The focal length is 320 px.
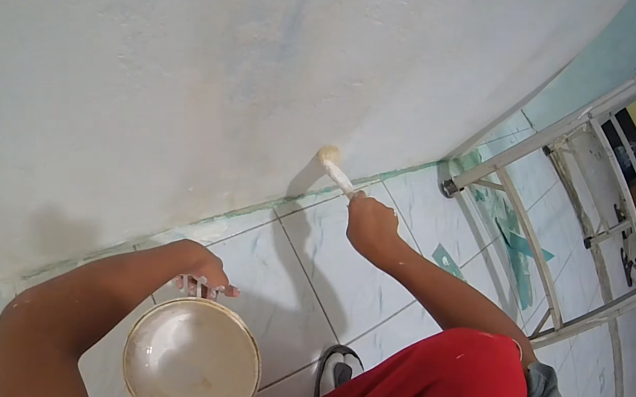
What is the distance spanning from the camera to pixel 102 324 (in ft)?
0.649

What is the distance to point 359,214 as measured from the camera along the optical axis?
45.9 cm

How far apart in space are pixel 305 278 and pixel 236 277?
0.141 m

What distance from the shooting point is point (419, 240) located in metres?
0.766

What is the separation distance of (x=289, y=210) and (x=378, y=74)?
1.210ft

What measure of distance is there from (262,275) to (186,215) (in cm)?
18.8

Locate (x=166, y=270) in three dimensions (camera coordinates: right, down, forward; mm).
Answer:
(-162, 76, 306)

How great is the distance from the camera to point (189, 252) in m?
0.348

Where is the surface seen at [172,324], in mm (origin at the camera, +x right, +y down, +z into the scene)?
(-257, 224, 490)

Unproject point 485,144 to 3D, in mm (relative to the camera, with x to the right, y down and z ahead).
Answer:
(651, -222, 1089)

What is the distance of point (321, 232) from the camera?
686 millimetres

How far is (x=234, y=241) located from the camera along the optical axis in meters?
0.607

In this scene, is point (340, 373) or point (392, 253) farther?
point (340, 373)

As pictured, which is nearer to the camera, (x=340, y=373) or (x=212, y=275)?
(x=212, y=275)

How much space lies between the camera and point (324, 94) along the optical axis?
0.401 meters

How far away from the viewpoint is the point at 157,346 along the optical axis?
18.05 inches

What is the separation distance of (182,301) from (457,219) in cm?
75.5

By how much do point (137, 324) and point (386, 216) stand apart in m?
0.373

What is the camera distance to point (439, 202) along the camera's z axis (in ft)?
2.765

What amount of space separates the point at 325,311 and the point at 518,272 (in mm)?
701
